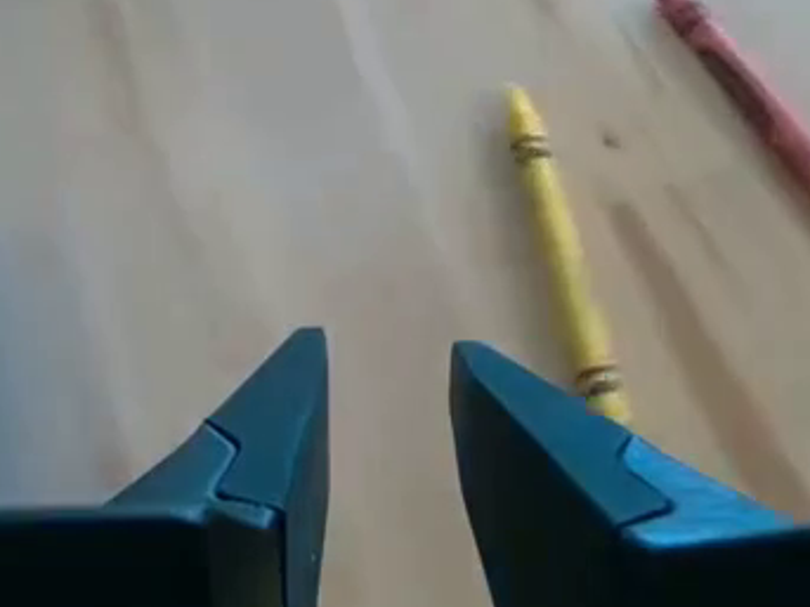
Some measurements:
**Which direction, left or right, must x grow across the image so that the red crayon at (771,119) gets a larger x than the yellow crayon at (558,249)?**
right

**Moving the center of a region of interest from the yellow crayon at (558,249) over to the red crayon at (771,119), is the horizontal move to the right or left?**
right

